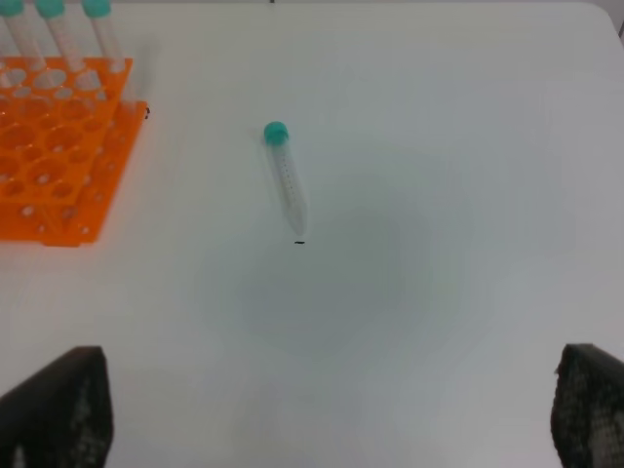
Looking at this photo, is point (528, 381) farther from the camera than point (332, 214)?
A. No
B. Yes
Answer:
A
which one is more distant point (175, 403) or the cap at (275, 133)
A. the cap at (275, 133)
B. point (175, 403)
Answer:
A
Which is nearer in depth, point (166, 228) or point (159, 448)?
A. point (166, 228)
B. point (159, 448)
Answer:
B
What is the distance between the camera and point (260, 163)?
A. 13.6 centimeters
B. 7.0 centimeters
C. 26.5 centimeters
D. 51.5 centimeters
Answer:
D
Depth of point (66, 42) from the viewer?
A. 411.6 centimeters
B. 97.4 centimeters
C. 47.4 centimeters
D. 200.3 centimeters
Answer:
C
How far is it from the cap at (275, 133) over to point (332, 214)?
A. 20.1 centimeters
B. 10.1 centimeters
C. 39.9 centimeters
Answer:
B
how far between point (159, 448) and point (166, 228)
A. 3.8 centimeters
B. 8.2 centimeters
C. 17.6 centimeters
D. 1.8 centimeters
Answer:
C
